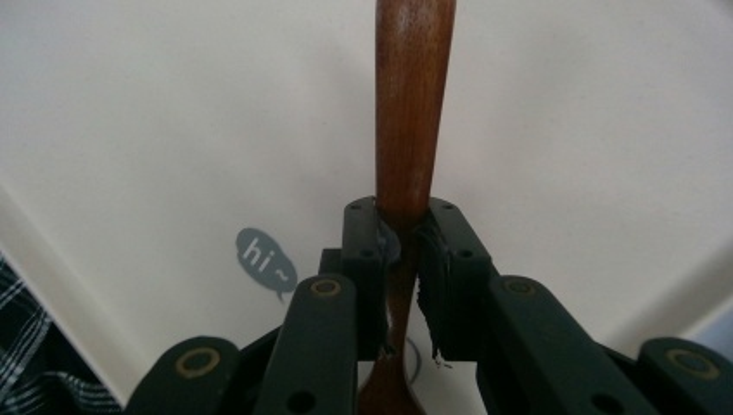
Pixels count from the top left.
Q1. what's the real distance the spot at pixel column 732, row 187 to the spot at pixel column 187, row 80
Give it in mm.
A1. 203

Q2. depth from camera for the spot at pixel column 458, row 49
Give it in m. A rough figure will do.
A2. 0.14

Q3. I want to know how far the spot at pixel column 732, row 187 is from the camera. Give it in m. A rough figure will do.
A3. 0.12

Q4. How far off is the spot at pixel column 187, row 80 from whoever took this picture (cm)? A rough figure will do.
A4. 16

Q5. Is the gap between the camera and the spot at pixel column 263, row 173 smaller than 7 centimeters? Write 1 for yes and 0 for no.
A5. 0

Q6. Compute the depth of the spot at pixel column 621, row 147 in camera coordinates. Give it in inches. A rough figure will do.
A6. 5

